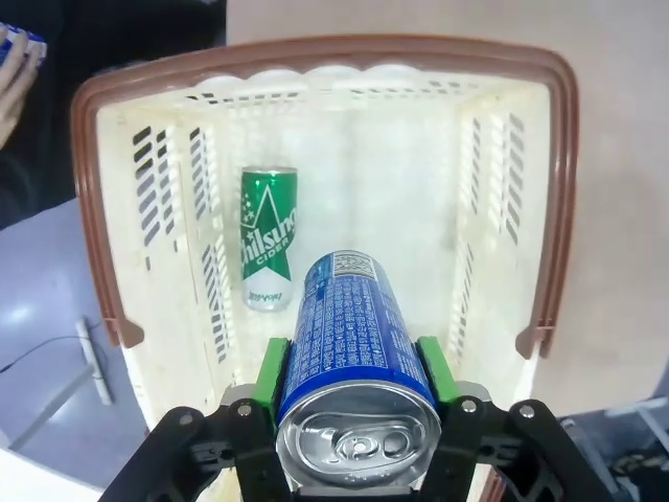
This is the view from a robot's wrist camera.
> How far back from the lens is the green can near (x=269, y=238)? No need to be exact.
33 centimetres
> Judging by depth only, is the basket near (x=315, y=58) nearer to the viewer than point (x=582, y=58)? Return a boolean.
True
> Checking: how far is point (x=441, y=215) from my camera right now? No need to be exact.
36 centimetres
